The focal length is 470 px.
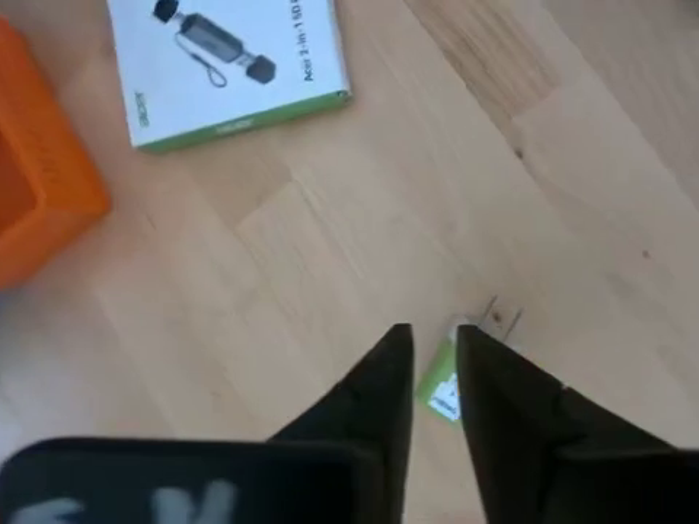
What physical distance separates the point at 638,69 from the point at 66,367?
342 mm

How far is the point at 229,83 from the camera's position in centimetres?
23.4

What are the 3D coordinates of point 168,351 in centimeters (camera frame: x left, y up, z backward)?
(10.1, -5.0, -26.9)

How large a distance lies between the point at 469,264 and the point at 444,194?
35 millimetres

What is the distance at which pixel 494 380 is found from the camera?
0.244 ft

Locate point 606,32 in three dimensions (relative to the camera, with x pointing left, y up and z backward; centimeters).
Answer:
(-11.2, 10.0, -19.9)

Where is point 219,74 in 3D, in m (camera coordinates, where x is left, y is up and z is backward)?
(0.063, 0.092, -0.235)

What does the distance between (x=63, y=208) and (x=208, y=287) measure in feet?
0.25

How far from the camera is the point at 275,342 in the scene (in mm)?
249

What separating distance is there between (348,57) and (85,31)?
159 millimetres

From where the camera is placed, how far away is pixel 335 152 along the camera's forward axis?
0.24 metres

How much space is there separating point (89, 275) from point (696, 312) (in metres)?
0.31

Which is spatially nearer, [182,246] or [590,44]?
[590,44]

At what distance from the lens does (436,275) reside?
0.733 feet

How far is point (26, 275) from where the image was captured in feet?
0.95

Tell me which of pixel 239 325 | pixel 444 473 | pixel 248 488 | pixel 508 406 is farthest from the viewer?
pixel 239 325

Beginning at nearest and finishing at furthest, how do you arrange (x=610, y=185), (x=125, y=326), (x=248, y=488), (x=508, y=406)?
(x=248, y=488) → (x=508, y=406) → (x=610, y=185) → (x=125, y=326)

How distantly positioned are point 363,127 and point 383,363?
0.17m

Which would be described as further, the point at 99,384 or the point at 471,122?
the point at 99,384

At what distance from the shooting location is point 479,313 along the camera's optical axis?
218 millimetres

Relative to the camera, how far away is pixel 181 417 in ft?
0.88

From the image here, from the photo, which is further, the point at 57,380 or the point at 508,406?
the point at 57,380

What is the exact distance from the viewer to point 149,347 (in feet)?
0.89
